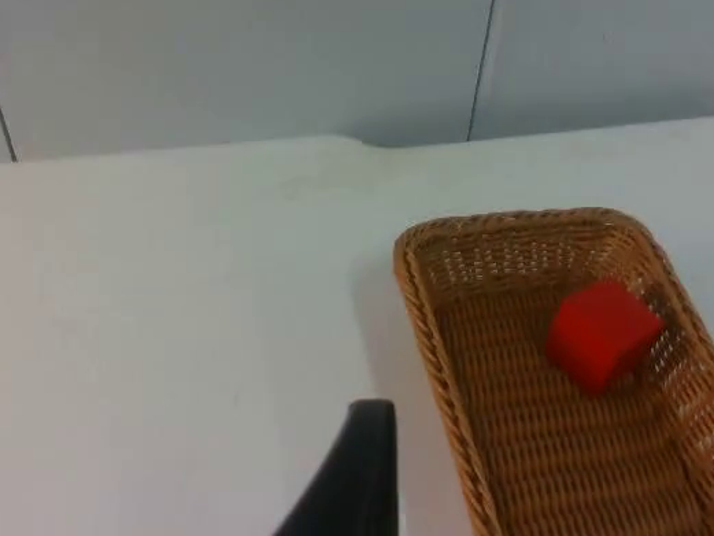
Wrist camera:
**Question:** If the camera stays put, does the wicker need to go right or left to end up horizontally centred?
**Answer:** left

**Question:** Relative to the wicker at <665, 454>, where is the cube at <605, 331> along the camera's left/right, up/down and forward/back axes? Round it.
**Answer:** left 4 centimetres / up 8 centimetres / back 0 centimetres

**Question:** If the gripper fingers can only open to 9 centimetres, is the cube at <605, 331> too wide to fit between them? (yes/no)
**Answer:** no

